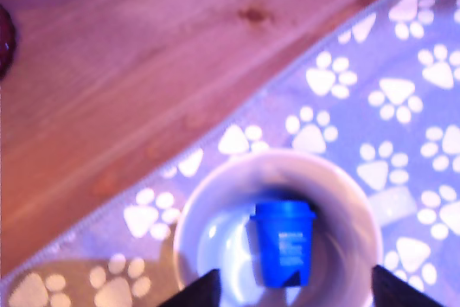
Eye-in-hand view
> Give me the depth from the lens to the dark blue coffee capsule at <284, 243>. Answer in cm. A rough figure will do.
I'd say 19 cm.
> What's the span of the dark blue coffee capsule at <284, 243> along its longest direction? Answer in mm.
It comes to about 45 mm.
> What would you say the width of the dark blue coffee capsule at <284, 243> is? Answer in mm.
Looks like 28 mm.
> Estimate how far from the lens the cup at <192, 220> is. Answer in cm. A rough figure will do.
16 cm or so.
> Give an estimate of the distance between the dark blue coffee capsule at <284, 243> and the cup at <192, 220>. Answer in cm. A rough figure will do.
Close to 5 cm.
